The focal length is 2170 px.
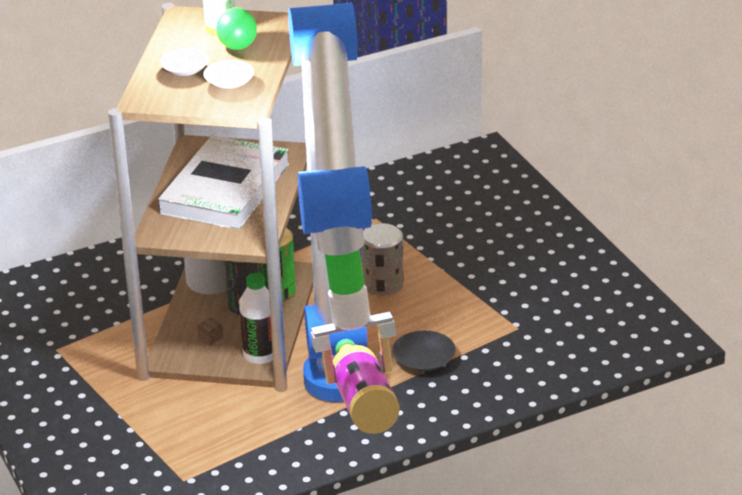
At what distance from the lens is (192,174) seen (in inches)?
142.34

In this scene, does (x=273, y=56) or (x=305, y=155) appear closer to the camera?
(x=273, y=56)

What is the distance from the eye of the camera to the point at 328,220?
300.9 cm

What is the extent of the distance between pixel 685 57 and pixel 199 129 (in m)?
2.014

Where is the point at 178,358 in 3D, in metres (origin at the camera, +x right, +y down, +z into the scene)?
(-0.324, 0.187, 3.667)

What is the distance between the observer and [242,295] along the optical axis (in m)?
3.730

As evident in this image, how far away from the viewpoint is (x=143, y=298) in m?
3.836

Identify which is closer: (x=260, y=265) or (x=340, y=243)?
(x=340, y=243)

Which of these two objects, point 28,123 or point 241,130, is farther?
point 28,123

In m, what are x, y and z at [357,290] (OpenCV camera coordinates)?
(-0.019, 0.061, 3.079)

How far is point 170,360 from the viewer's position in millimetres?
3664

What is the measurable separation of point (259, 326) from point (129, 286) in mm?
230

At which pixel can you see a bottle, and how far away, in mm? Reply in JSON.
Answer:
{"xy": [256, 321], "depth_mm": 3599}

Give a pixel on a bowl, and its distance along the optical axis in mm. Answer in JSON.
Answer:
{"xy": [184, 61], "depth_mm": 3471}

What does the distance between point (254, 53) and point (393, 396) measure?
0.712 metres

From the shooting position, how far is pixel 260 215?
11.691 feet

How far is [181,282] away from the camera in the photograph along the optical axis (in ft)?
12.628

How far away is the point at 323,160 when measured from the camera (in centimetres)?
304.9

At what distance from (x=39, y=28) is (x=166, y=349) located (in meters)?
2.423
